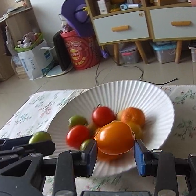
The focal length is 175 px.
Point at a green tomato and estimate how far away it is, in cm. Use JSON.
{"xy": [40, 137], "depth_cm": 19.0}
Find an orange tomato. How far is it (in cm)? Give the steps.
Position in the image: (115, 138)
Edges: (109, 123), (120, 154)
Span in pixels = √((120 − 109)² + (154 − 123)²) = 33 px
Real span ≈ 2.7 cm
Distance = focal length × real span / span in pixels = 175 × 2.7 / 33 = 14.3 cm
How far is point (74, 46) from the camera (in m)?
1.323
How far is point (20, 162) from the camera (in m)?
0.079
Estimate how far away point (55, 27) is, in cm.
151.9
